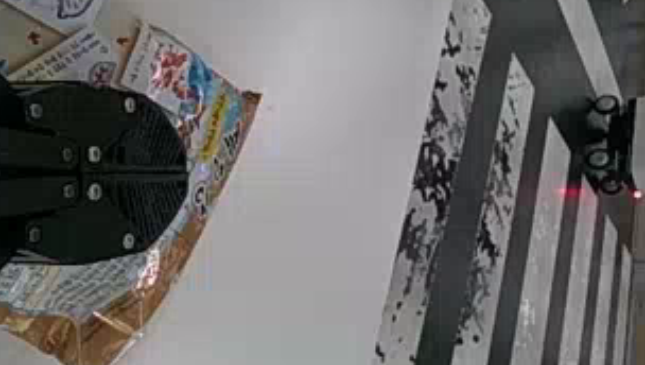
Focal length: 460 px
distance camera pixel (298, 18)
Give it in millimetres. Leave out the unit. 351
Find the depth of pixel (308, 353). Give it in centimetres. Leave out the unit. 36.6
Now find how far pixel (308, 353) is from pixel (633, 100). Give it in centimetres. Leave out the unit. 434.5
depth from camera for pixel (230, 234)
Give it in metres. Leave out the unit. 0.311
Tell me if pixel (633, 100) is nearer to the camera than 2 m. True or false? False.
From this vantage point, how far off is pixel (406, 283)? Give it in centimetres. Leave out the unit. 183.0
